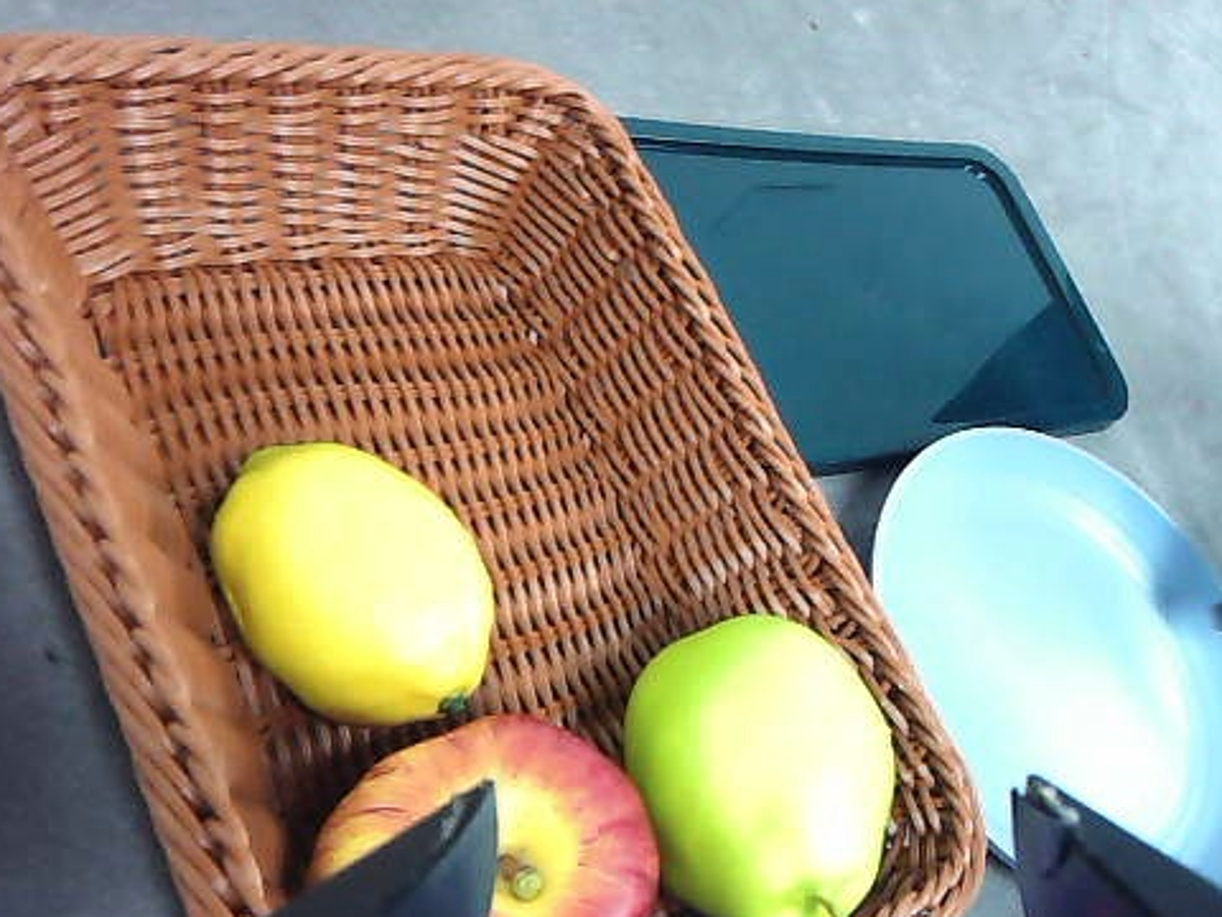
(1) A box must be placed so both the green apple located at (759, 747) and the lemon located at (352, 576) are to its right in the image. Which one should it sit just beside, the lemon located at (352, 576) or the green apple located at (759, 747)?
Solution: the lemon
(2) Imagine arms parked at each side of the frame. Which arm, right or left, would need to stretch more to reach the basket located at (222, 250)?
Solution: right
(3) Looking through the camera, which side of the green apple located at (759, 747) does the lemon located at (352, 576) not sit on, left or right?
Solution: right
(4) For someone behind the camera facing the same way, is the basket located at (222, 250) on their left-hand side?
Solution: yes
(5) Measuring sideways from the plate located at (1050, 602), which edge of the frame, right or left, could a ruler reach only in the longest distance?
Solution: left
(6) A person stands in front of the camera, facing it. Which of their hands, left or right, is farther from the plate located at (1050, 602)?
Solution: right
